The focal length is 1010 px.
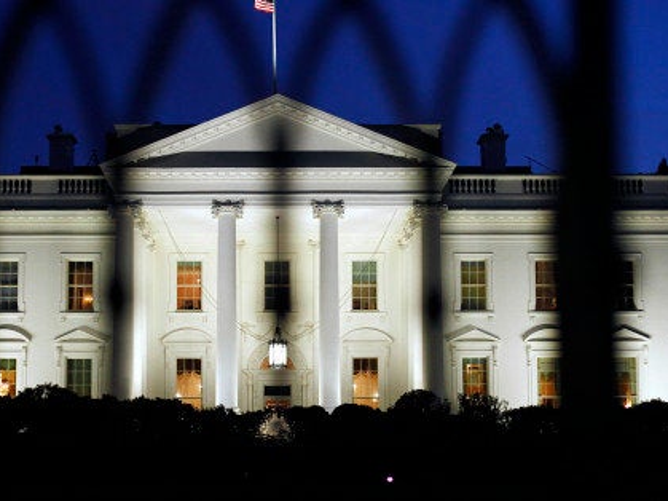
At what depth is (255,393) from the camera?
36.7m

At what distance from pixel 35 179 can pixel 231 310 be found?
883 cm

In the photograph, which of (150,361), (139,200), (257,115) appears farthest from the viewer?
(150,361)

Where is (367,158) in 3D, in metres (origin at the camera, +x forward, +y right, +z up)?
(31.74, 1.04, 2.86)

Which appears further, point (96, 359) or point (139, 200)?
point (96, 359)

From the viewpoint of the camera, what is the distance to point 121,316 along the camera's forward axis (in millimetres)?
6211

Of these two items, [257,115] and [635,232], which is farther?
[635,232]

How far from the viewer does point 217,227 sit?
33099 mm

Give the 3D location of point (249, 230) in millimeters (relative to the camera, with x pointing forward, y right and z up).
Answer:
(32560, -2718, 641)

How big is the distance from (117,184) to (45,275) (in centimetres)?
3315

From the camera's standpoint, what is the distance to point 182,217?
33.2 m

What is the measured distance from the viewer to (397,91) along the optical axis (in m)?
2.42

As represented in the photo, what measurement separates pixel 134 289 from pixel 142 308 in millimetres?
1383

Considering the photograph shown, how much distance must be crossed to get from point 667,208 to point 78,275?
2108 centimetres

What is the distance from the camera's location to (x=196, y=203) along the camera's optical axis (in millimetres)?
31634

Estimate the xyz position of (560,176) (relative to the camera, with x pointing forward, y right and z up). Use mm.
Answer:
(2213, 487, 160)

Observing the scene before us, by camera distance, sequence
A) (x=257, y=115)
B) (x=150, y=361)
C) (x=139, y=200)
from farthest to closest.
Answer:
(x=150, y=361)
(x=139, y=200)
(x=257, y=115)

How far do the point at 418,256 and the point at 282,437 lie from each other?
1635 centimetres

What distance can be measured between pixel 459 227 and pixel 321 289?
21.0ft

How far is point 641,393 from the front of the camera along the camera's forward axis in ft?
119

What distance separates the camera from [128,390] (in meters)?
30.0

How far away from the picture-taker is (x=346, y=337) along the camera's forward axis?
36.3m
